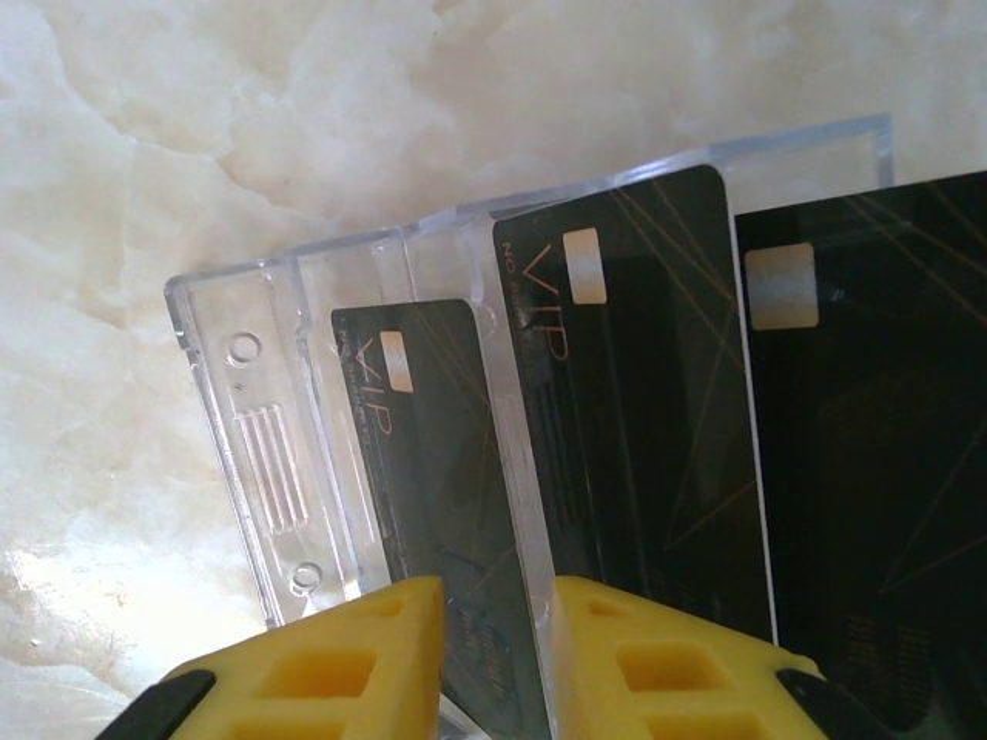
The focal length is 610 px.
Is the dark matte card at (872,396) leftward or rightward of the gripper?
right
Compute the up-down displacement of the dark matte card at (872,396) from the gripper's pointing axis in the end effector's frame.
up 40 millimeters
